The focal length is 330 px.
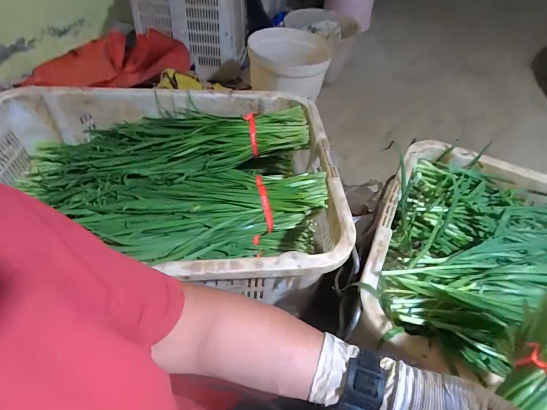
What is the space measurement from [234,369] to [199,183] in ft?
1.19

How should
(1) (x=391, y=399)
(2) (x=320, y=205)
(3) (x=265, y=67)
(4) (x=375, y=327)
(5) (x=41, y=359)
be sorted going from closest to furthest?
1. (5) (x=41, y=359)
2. (1) (x=391, y=399)
3. (4) (x=375, y=327)
4. (2) (x=320, y=205)
5. (3) (x=265, y=67)

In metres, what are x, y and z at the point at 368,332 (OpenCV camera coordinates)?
(0.125, 0.169, 0.439)

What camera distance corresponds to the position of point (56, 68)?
1278 millimetres

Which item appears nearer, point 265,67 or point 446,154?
point 446,154

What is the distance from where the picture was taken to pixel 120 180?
0.62 m

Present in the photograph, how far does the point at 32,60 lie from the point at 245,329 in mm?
1483

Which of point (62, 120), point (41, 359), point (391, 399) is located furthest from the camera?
point (62, 120)

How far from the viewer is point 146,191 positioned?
0.58 m

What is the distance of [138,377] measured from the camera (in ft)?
0.72

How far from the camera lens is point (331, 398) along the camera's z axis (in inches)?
12.48

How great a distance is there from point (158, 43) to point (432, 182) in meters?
1.03

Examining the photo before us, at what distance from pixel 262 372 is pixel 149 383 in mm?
128

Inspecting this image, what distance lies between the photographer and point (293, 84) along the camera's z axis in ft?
3.71

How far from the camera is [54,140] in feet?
2.38

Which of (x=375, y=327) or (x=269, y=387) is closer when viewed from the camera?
(x=269, y=387)

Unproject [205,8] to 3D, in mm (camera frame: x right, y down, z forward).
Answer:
(-234, -670, 1136)

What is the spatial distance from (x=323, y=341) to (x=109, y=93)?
2.104ft

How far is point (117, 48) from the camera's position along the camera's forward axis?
136.7 centimetres

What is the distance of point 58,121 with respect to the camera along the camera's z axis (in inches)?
27.79

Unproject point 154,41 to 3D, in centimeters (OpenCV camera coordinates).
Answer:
(-42.3, -57.9, 118.0)

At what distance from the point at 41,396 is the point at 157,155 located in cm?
55.6

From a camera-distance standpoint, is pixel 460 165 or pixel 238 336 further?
pixel 460 165
